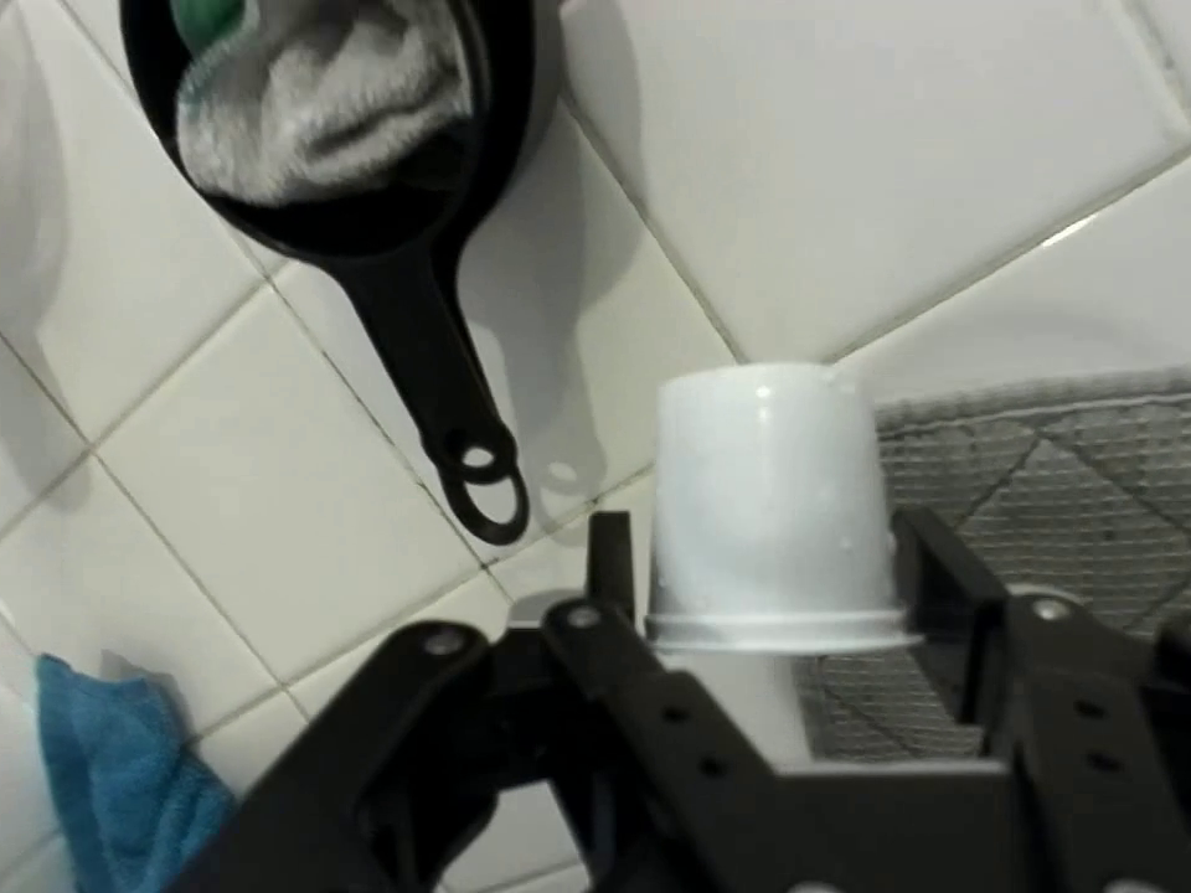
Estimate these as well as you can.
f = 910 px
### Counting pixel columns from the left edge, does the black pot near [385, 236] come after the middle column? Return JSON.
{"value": "no"}

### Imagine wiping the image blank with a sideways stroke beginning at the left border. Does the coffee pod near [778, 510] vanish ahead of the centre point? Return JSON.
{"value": "no"}

